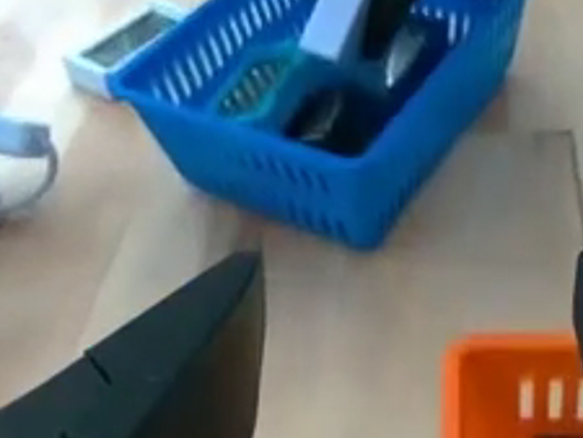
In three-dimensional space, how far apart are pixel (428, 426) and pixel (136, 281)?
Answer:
12.2cm.
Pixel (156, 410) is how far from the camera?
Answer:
6.8cm.
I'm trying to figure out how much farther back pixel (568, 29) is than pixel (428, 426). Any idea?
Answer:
12.7cm.
